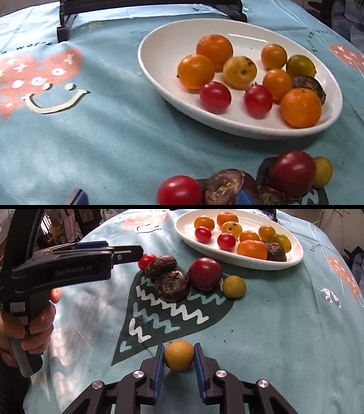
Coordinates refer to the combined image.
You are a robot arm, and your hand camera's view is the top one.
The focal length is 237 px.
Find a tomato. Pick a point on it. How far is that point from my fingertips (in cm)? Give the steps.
Where the fingertips would meet: at (161, 190), depth ≈ 13.1 cm
Tomato: at (179, 195), depth ≈ 15.0 cm
Forward = object depth - fingertip depth = 15.0 - 13.1 = 1.9 cm
Right of the fingertips ≈ 1.2 cm
Down from the fingertips ≈ 0.9 cm
Distance = √(forward² + right² + down²) = √(1.9² + 1.2² + 0.9²) = 2.4 cm
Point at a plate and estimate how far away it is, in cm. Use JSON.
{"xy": [162, 69], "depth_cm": 27.3}
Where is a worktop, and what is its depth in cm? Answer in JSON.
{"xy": [104, 135], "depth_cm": 21.3}
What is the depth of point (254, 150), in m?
0.203
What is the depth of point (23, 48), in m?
0.340
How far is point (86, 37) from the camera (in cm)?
34.8
